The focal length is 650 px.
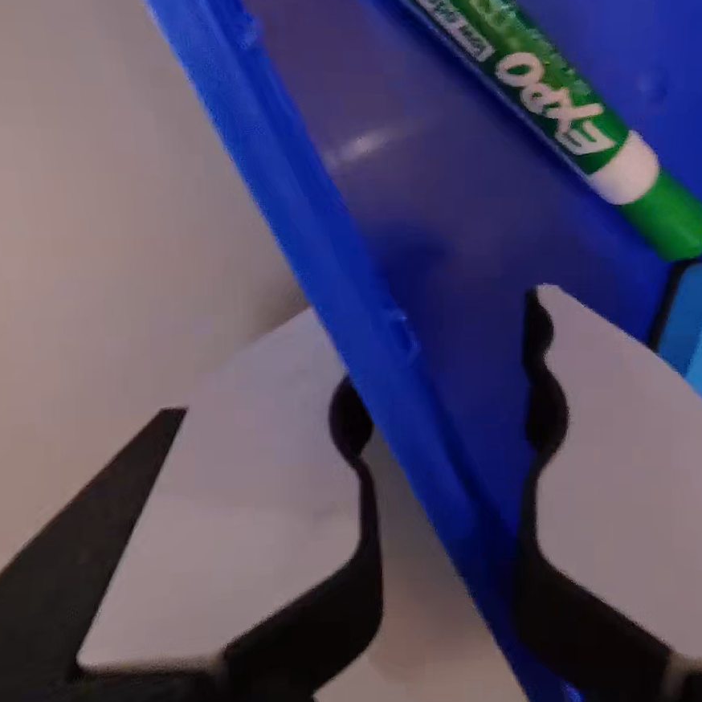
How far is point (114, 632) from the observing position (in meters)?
0.07

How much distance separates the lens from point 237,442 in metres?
0.09

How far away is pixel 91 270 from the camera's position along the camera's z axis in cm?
15.9

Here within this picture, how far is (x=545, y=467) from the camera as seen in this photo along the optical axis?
8.5cm

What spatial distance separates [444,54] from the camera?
0.505 feet

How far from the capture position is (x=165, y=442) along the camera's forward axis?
92 mm

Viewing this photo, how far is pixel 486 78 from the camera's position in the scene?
146 millimetres

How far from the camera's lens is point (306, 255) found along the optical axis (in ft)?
0.25

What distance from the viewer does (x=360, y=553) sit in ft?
0.24
